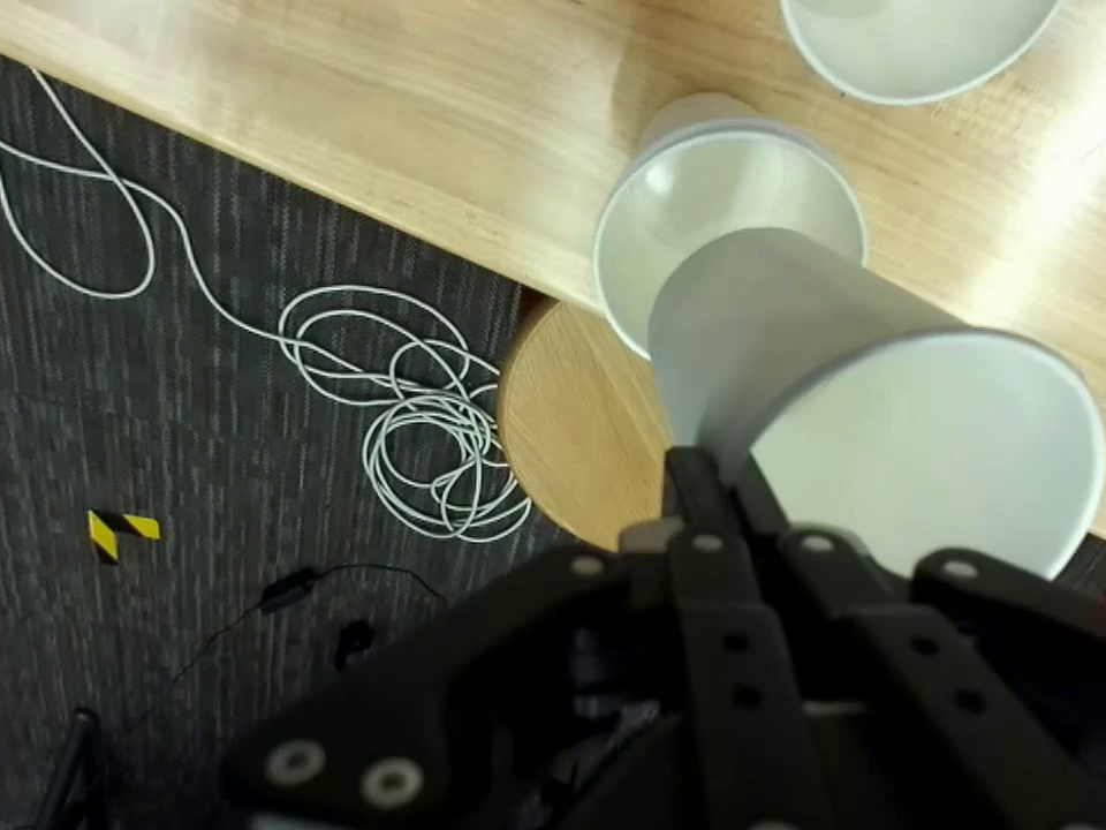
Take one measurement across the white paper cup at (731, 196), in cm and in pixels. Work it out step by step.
Physical size ≈ 7.0 cm
Edges: (592, 259), (826, 155)
Size in pixels = √((826 − 592)² + (259 − 155)²) = 256 px
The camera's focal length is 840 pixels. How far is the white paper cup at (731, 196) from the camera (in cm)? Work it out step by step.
Distance from the camera = focal length × physical size ÷ size in pixels = 840 × 7.0 ÷ 256 = 23.0 cm
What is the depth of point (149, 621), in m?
1.912
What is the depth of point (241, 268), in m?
1.420
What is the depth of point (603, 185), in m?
0.342
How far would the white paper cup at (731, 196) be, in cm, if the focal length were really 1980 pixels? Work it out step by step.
Distance from the camera = focal length × physical size ÷ size in pixels = 1980 × 7.0 ÷ 256 = 54.1 cm
